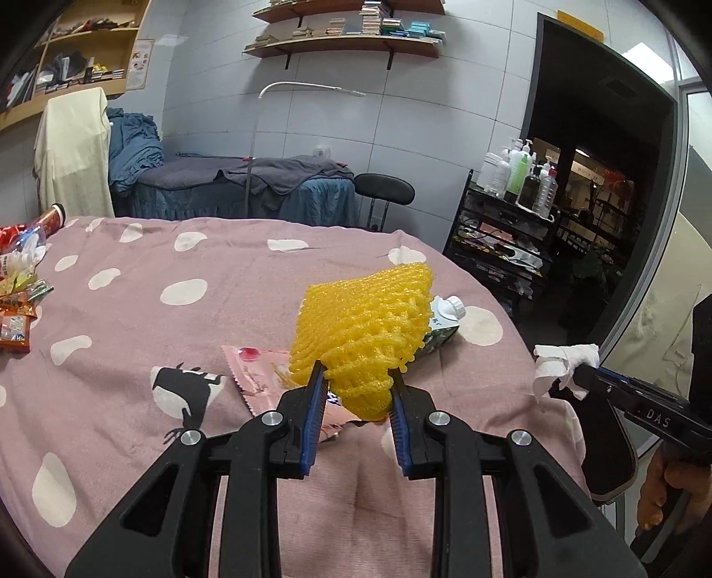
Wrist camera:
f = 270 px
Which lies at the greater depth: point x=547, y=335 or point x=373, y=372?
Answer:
point x=547, y=335
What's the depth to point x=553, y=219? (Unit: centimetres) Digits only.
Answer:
72
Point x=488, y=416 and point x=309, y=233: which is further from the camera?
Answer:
point x=309, y=233
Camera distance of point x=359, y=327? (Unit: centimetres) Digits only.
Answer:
12
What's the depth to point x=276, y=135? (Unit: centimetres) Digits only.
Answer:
149
